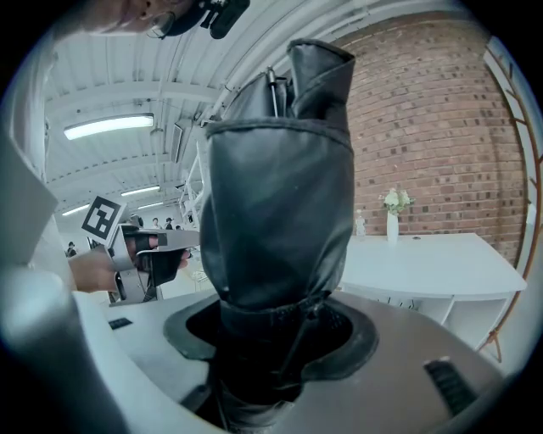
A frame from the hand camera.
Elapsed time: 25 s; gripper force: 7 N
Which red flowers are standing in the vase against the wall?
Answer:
The flowers in the vase are not red; they are white with some green.
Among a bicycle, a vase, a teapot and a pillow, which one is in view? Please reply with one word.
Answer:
Vase
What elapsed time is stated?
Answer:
25 s
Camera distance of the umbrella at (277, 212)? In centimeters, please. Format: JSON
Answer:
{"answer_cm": 6}
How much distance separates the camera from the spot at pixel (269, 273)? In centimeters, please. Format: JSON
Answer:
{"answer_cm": 7}
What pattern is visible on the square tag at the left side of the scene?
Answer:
A black and white fiducial pattern
